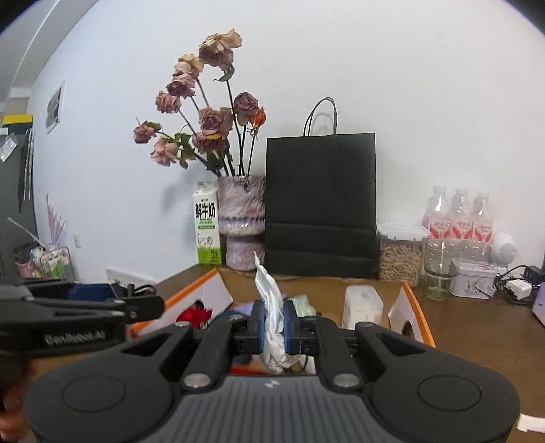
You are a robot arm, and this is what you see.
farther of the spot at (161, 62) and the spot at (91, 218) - The spot at (91, 218)
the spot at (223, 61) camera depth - 37.2 cm
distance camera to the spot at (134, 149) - 87.5 cm
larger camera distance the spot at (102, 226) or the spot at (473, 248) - The spot at (102, 226)
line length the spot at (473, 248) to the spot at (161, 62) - 118.7 cm
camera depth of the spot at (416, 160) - 52.0 cm
